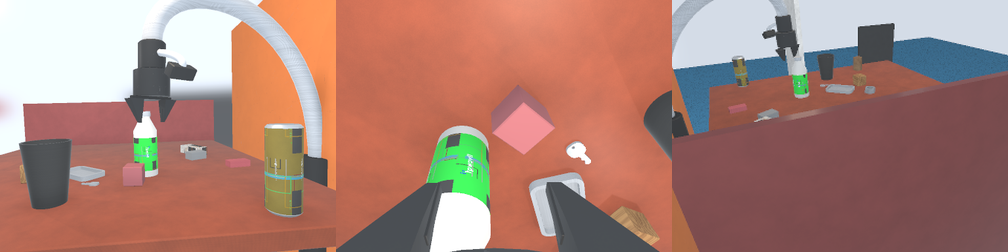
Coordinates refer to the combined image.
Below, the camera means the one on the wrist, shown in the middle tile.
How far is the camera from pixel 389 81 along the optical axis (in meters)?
0.222

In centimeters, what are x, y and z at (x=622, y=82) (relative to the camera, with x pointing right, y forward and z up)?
(11.9, 24.2, 4.4)

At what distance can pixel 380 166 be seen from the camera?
0.279 m

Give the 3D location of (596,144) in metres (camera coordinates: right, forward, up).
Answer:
(0.110, 0.283, -0.023)

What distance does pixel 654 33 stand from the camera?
0.218 meters

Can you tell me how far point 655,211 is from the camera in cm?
36.3

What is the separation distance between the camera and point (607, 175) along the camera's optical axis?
313 millimetres

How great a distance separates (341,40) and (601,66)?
0.241 metres

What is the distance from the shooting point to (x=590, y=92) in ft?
0.806

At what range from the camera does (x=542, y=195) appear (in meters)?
0.322

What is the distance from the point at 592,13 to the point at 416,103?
0.185 metres

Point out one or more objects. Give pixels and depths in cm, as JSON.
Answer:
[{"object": "key", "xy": [577, 151], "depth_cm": 28.2}, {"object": "bottle", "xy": [462, 190], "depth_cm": 17.8}, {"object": "cube", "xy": [521, 120], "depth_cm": 20.9}]

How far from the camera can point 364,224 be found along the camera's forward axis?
33.6 cm

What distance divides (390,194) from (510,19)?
266 mm
